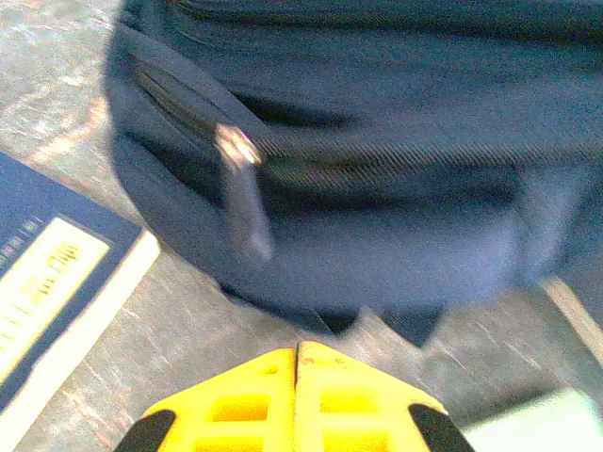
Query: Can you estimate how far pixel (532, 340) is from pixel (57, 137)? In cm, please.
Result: 28.3 centimeters.
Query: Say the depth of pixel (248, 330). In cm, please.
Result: 18.0 centimeters.
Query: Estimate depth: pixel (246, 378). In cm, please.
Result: 7.3 centimeters.
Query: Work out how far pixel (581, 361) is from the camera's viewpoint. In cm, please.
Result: 19.6 centimeters.
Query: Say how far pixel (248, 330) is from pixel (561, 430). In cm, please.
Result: 15.6 centimeters.
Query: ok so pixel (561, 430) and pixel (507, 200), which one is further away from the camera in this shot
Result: Pixel (561, 430).
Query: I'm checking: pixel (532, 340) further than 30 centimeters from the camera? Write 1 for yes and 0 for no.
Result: 0
